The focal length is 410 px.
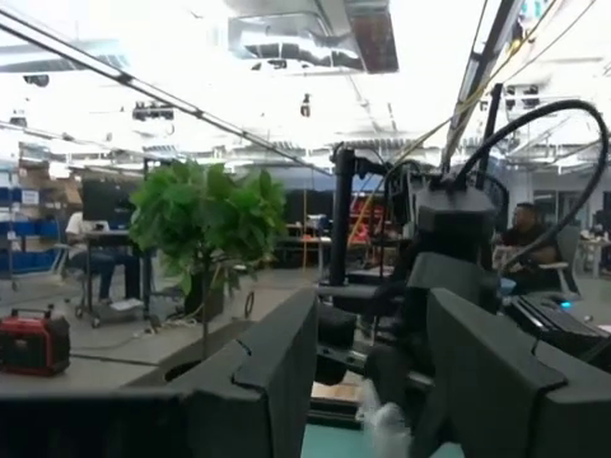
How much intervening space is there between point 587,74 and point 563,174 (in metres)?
1.25

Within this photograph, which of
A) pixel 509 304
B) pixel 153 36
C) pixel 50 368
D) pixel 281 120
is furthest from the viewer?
pixel 281 120

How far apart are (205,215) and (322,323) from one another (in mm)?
311

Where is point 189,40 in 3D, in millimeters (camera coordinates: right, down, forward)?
(-1084, -1777, 3964)

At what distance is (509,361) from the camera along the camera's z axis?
0.210 ft

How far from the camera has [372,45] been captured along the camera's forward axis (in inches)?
137.23

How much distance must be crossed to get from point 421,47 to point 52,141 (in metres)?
4.93

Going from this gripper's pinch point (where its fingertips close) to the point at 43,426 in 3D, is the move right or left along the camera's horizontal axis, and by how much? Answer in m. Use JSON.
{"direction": "left", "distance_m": 0.041}

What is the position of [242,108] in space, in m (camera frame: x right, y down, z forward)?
(-0.817, -1.588, 5.532)

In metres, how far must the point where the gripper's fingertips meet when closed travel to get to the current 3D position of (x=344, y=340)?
0.20

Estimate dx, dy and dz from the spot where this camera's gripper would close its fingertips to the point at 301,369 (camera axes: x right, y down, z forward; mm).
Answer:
(-19, 7, -29)

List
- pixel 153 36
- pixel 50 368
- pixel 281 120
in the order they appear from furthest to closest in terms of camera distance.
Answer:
pixel 281 120 > pixel 153 36 > pixel 50 368

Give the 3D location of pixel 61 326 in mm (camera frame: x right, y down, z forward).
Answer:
(-1795, 722, 3167)

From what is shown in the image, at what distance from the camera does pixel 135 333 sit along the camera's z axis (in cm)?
398.9

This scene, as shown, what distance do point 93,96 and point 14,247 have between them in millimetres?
2171

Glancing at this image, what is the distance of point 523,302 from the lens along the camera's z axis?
113.4 centimetres

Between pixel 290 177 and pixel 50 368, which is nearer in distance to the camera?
pixel 50 368

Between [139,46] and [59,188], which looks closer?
[139,46]

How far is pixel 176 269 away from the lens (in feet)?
1.98

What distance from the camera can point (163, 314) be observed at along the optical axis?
451.9 centimetres

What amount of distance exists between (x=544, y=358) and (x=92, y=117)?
257.65 inches

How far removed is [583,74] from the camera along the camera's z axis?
3991mm

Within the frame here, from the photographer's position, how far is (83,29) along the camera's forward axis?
3949mm

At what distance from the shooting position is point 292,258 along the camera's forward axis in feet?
18.46

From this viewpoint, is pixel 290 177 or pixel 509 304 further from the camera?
pixel 290 177

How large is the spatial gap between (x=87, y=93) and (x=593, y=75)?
600.7cm

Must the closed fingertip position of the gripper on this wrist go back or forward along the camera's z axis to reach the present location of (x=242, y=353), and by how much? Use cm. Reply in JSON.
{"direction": "back", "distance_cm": 3.9}
